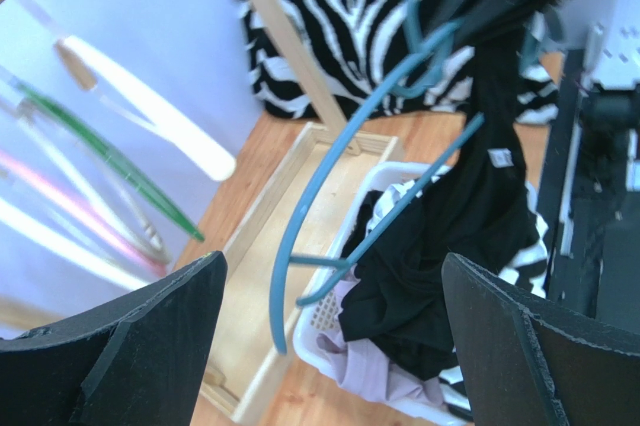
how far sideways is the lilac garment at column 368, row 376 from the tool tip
right: 3.9 centimeters
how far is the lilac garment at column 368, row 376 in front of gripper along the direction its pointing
roughly 6.6 centimeters
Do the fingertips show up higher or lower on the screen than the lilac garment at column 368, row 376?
higher
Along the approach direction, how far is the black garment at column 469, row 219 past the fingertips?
roughly 19.1 centimeters
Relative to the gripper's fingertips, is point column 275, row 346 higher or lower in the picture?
lower
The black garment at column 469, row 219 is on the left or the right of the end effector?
right
